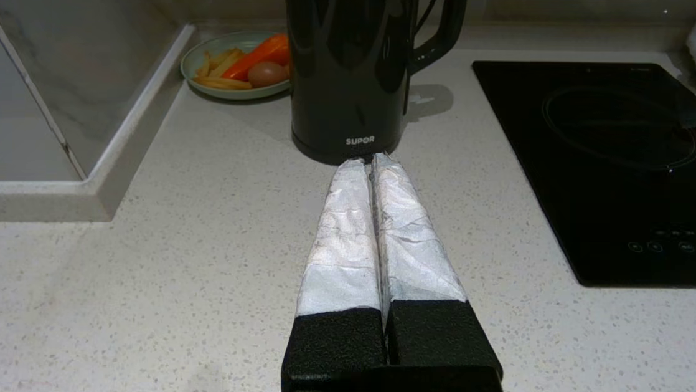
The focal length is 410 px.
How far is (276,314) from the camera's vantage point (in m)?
0.34

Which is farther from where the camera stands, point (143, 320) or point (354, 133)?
point (354, 133)

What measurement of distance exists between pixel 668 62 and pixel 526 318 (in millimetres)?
605

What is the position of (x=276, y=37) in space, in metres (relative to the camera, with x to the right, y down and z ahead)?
(-0.109, -0.240, 0.609)

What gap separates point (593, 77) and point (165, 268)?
26.26 inches

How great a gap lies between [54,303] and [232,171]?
0.705 ft

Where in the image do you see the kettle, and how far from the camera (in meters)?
[356,56], 0.394 meters

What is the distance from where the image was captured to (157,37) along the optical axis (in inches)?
21.44

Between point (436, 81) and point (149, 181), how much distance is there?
0.43m

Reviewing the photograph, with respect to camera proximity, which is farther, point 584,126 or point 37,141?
point 584,126

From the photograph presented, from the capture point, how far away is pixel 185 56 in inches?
23.59

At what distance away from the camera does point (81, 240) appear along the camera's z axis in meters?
0.39

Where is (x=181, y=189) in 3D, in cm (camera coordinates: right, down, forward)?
(-18.6, -0.7, 44.3)

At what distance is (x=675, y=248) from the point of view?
1.328ft

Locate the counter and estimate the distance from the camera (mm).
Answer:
[181,263], 375 mm

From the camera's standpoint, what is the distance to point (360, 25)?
1.226 feet

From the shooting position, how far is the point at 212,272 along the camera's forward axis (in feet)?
1.21

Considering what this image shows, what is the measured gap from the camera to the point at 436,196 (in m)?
0.45
